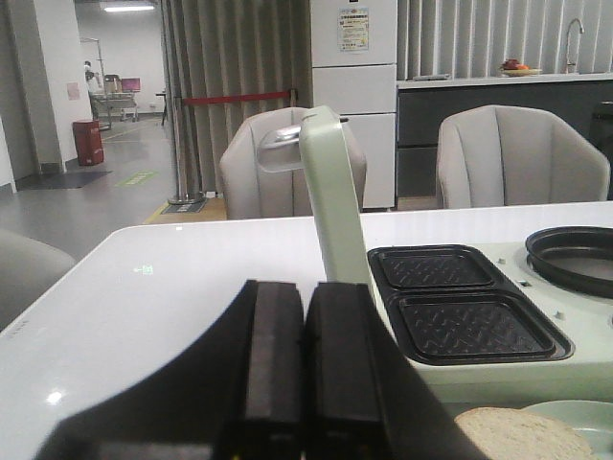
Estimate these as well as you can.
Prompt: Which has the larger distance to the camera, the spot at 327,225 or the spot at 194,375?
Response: spot at 327,225

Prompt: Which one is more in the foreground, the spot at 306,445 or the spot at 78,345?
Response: spot at 306,445

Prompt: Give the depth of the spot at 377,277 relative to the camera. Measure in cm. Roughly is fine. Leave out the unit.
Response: 52

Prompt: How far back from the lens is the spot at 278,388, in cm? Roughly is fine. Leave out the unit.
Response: 8

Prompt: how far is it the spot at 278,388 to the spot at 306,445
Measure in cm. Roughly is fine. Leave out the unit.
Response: 1

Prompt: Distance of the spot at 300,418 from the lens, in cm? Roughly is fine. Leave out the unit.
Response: 7

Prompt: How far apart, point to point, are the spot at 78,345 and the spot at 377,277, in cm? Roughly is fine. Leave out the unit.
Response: 34

